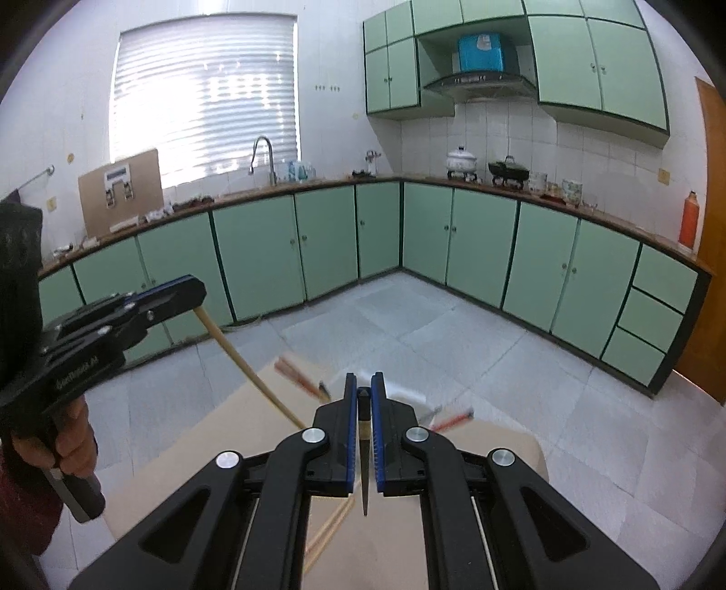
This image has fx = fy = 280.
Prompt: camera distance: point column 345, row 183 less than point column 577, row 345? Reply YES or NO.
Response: NO

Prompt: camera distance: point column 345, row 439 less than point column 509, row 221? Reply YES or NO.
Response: YES

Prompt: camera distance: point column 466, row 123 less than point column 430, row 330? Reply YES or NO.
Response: NO

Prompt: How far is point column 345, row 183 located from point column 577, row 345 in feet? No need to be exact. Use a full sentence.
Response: The straight-line distance between point column 345, row 183 and point column 577, row 345 is 6 ft.

